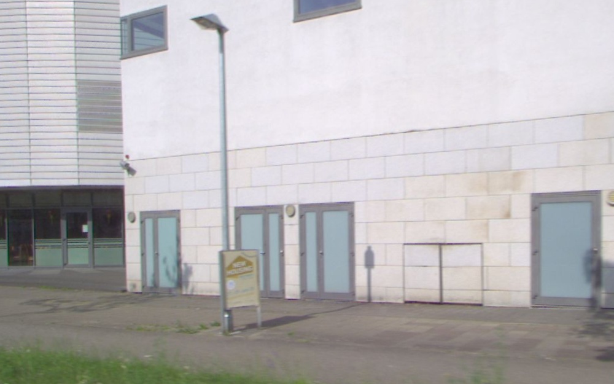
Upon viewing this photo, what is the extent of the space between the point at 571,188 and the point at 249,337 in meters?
6.56

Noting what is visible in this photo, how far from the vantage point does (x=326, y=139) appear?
1411cm

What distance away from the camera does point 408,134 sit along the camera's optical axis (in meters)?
12.9

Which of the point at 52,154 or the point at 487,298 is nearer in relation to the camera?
the point at 487,298

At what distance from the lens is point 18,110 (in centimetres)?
2599

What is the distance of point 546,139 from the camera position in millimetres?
11360

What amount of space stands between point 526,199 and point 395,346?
5105 mm

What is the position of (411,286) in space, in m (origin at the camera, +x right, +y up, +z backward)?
(2.27, -1.95, -12.69)

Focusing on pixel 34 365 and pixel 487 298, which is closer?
pixel 34 365

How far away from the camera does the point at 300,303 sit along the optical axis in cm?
1371

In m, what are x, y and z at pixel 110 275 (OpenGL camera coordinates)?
(-7.12, -2.99, -22.65)

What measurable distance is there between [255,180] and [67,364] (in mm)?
9006

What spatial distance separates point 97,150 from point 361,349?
67.2ft

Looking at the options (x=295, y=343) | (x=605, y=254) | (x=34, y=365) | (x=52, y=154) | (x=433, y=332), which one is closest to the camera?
(x=34, y=365)

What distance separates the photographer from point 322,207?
553 inches

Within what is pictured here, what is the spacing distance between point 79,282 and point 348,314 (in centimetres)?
1183

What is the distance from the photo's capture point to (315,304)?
43.7ft

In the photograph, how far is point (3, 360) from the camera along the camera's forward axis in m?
6.13

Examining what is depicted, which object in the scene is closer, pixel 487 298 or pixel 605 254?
pixel 605 254

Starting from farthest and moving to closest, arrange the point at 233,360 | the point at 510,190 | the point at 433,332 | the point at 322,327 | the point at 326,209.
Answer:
the point at 326,209, the point at 510,190, the point at 322,327, the point at 433,332, the point at 233,360

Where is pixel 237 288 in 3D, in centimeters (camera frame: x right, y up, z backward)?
(-107, -147, -953)

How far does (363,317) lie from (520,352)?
3961 millimetres

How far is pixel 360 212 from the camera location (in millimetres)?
13489
